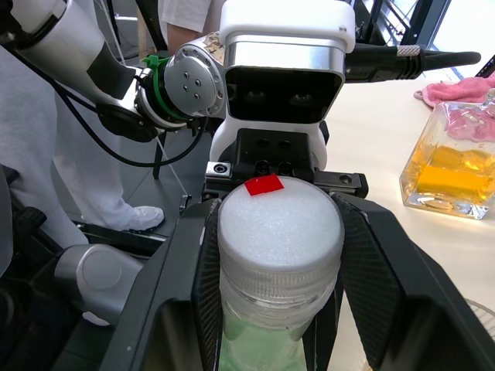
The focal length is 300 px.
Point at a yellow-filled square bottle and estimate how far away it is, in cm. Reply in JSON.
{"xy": [453, 165], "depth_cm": 32.8}
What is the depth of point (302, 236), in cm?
8.1
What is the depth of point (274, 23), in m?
0.091
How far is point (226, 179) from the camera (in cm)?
13.1
